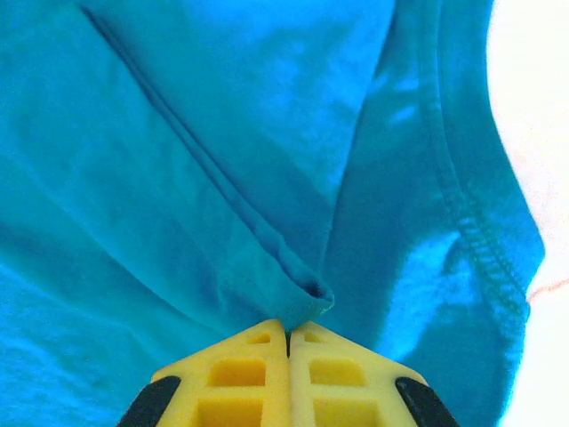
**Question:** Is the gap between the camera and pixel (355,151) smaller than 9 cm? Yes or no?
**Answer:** no

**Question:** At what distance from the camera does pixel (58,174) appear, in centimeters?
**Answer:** roughly 14.2 cm

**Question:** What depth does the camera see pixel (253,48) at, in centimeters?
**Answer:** roughly 12.7 cm

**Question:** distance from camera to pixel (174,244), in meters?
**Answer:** roughly 0.142 m

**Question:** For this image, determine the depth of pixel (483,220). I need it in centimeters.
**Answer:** roughly 12.0 cm

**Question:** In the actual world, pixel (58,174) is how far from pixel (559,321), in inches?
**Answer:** roughly 7.9 in

